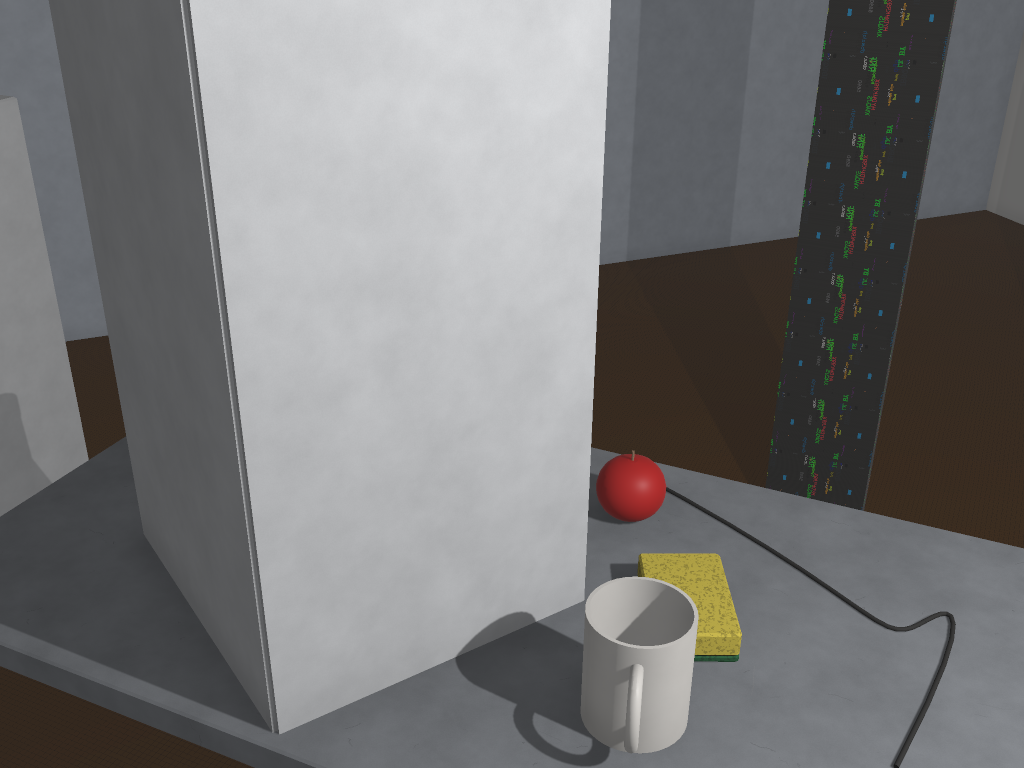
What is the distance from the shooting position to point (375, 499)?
0.798m

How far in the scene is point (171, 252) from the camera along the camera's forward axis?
0.733 m

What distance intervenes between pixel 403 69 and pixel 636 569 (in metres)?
0.534

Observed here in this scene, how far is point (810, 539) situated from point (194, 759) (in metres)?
1.297

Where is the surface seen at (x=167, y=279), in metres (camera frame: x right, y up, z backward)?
(-0.238, 0.072, -0.758)

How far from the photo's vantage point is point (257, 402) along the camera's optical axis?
0.711m

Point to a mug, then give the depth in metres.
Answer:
[636, 666], 0.776 metres

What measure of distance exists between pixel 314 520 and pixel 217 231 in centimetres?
22.7

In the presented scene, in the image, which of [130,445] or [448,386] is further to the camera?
[130,445]

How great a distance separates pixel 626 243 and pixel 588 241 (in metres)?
3.290

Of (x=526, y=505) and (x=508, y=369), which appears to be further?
(x=526, y=505)

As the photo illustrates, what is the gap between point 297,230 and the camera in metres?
0.680

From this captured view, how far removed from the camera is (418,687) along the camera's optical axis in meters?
0.880

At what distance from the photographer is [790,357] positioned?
7.958ft

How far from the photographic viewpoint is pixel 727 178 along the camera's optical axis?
410.6cm

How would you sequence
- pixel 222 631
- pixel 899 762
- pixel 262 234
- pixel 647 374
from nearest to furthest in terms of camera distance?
pixel 262 234 → pixel 899 762 → pixel 222 631 → pixel 647 374

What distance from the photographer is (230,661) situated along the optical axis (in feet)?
2.931

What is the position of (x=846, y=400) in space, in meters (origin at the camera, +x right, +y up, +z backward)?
(0.736, -0.036, -2.412)
